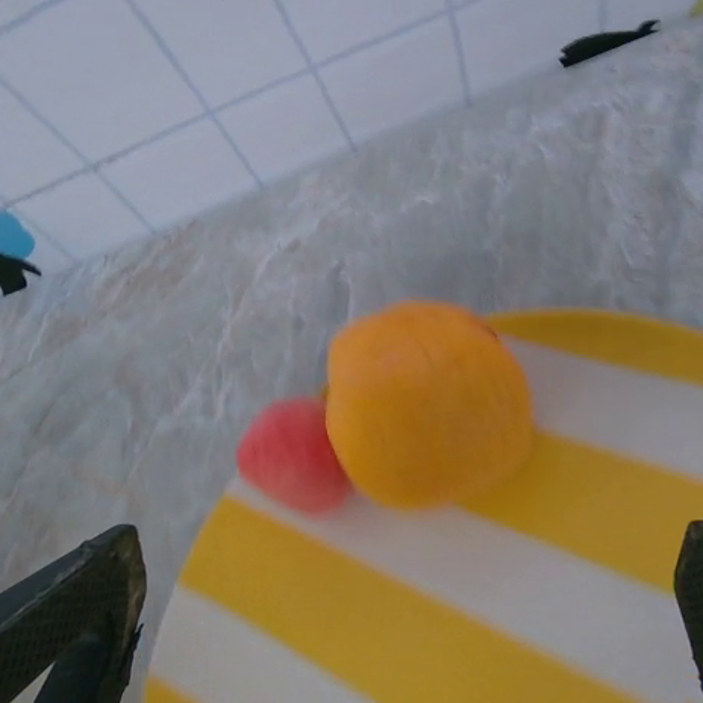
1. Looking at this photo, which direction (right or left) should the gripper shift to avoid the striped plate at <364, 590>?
Right
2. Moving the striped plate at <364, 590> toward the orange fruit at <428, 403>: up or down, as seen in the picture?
Up
